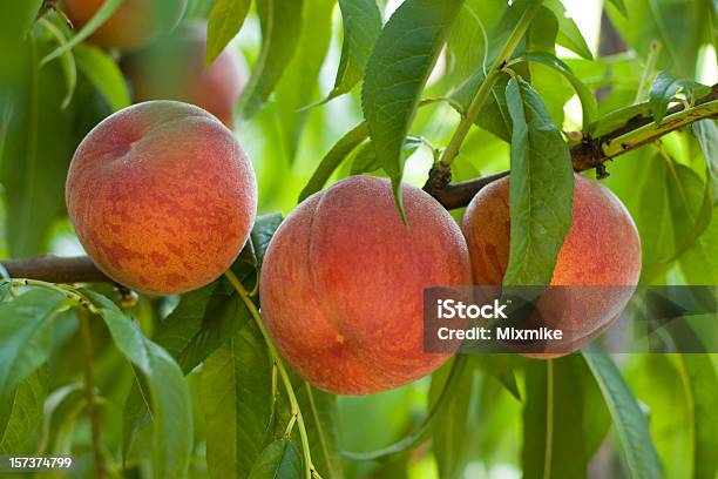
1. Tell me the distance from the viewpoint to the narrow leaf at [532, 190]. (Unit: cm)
Depth: 55.6 centimetres.
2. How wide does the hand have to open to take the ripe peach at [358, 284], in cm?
Around 7.5 centimetres across.
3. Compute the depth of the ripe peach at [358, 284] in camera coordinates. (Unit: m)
0.554 metres from the camera.
